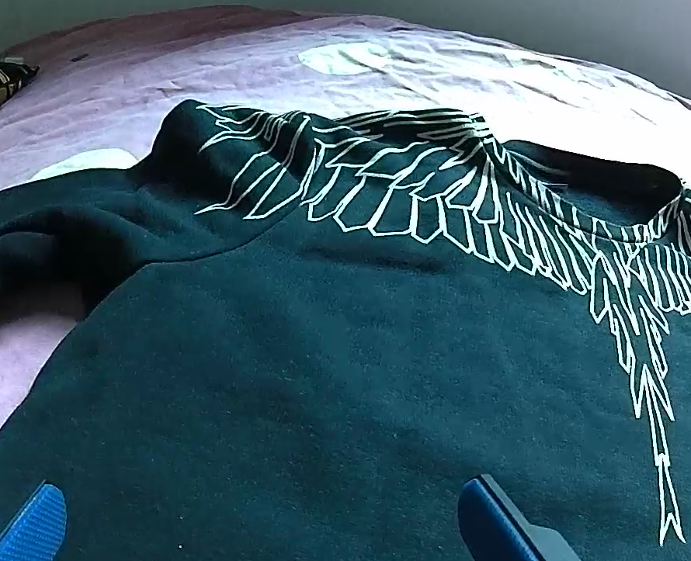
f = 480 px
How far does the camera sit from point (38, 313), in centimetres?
20.7 cm.
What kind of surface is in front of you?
It's a soft surface, which looks like a bed, covered in pinkish fabric with pale spots.
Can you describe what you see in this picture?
A dark sweatshirt with a white feather-like outline pattern around the neck and shoulders is spread out on pinkish fabric with pale spots, with two blue gripper fingertips at the bottom of the view.
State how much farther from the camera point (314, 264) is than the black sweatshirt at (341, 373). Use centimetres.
4.9 cm.
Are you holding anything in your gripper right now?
No, my gripper is open and doesn't appear to be holding anything.
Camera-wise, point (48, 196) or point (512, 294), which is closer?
Point (512, 294).
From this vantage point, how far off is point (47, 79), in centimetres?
49.2 cm.
